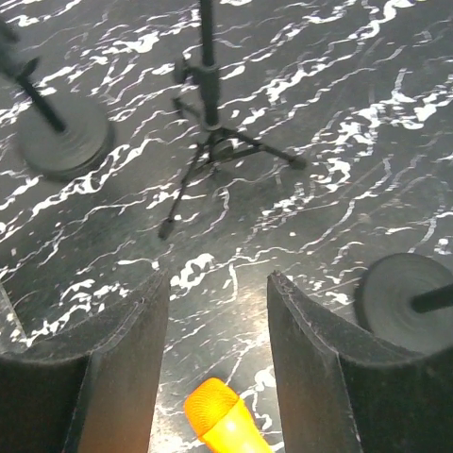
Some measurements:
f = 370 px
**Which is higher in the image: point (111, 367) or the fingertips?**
the fingertips

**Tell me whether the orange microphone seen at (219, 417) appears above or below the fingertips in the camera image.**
below

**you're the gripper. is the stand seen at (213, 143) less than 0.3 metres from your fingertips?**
yes

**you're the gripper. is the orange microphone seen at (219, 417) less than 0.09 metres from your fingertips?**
no

